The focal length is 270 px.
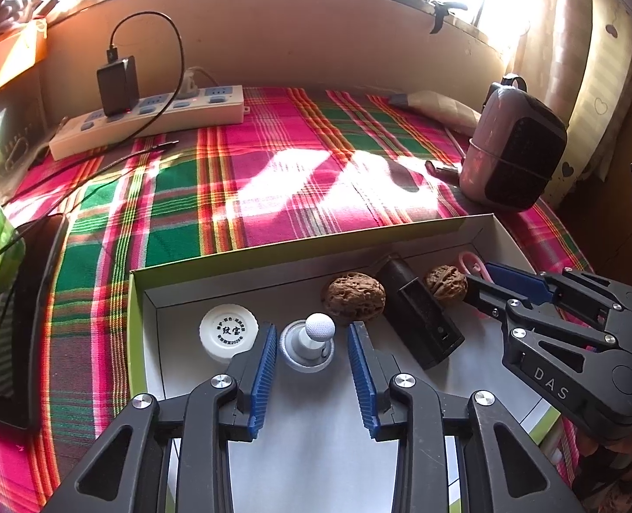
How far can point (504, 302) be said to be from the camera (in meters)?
0.124

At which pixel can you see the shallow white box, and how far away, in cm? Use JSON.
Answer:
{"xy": [482, 222], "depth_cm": 17.9}

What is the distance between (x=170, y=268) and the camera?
0.108 metres

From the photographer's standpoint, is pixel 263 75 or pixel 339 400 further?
pixel 263 75

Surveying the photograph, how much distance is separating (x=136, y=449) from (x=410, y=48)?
572 millimetres

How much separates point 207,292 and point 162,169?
140 millimetres

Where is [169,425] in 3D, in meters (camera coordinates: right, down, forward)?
(-0.044, 0.051, 0.060)

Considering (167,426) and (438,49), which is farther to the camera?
(438,49)

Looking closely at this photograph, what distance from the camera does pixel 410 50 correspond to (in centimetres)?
36.1

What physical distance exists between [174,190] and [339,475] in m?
0.214

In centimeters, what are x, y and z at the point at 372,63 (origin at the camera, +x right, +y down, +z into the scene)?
(10.0, -33.8, 37.7)

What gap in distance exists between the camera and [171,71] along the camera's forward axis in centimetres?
30.0

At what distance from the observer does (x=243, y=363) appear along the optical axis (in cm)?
8.7

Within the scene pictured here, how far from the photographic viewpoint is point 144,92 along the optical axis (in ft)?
0.995

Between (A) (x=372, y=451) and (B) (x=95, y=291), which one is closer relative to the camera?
(A) (x=372, y=451)

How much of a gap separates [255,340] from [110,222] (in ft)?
0.496

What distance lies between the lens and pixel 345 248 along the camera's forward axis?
142 millimetres

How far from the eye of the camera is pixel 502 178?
0.676ft
